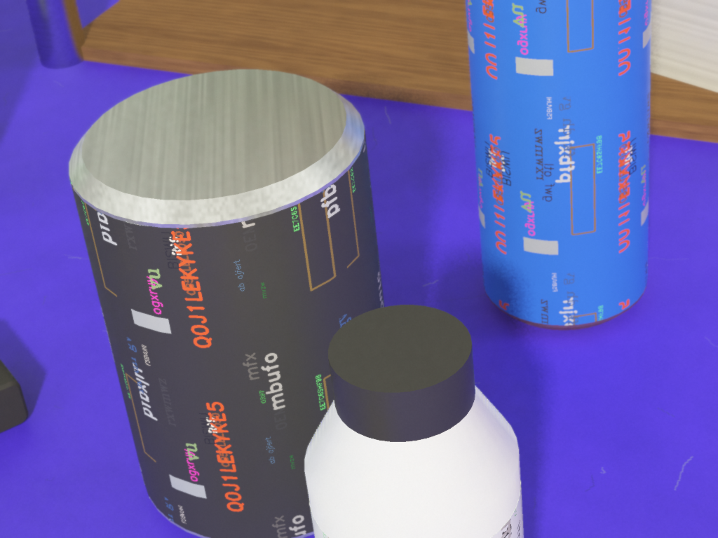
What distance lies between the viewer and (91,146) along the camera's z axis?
362 mm

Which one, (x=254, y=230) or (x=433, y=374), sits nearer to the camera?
(x=433, y=374)

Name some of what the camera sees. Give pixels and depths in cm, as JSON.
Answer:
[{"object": "bottle", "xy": [411, 436], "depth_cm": 29.8}]

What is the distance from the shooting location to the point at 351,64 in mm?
618

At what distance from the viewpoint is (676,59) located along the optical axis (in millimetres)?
573

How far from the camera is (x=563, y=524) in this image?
15.44 inches

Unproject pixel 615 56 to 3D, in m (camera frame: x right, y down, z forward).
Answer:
(0.072, -0.059, 0.409)

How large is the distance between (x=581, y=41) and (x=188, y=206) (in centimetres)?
13.0

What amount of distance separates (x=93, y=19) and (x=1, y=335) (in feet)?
0.779

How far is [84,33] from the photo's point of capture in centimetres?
67.3

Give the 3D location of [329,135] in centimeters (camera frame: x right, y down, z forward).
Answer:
(-0.7, -3.2, 35.5)

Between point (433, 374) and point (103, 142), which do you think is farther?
point (103, 142)

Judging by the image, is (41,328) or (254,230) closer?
(254,230)

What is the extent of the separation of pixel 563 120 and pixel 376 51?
222 mm

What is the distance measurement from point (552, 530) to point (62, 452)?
0.487 feet

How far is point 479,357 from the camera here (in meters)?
0.456

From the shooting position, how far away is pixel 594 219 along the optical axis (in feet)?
1.429

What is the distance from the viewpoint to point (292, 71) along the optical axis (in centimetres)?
61.9
